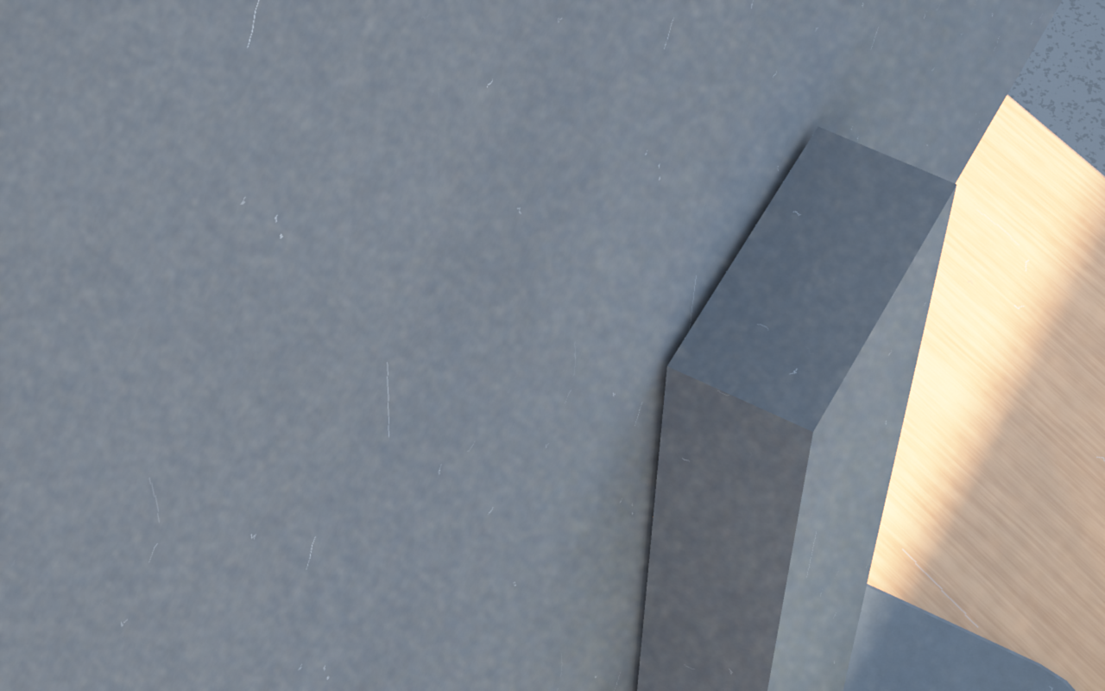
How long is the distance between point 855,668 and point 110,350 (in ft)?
1.588

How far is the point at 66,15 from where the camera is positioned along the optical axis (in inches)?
7.91

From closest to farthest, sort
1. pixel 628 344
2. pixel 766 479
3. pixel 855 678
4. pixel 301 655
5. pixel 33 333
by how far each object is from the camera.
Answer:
pixel 33 333, pixel 301 655, pixel 628 344, pixel 766 479, pixel 855 678

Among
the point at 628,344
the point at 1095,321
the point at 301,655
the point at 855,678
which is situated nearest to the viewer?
the point at 301,655

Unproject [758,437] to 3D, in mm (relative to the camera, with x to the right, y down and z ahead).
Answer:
(32, 14, 422)

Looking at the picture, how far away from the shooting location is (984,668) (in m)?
0.696

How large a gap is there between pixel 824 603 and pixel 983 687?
0.667 ft

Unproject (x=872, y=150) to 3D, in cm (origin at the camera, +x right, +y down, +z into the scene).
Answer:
(5.3, -3.2, 44.5)

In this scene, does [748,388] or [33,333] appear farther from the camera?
[748,388]

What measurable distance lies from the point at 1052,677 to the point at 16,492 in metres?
0.504

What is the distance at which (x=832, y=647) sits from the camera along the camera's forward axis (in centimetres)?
54.0

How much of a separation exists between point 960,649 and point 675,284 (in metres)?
0.315

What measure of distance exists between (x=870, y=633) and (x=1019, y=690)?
40 millimetres

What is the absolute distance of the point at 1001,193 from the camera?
798 millimetres

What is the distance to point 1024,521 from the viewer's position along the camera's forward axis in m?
0.733

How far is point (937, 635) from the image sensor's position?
0.701 meters

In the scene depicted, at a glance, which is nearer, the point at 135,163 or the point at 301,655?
the point at 135,163

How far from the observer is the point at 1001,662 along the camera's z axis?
69.7cm

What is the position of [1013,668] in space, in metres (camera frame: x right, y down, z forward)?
(0.118, 0.083, 0.696)

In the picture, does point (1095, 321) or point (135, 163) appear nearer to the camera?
point (135, 163)

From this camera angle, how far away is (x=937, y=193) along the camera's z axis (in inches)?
17.35

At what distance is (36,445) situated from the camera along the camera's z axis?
22.7 cm
